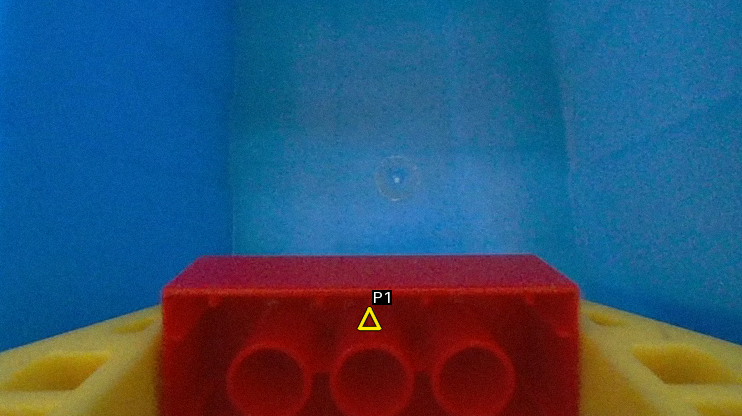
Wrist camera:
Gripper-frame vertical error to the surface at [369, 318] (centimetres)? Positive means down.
-1.8

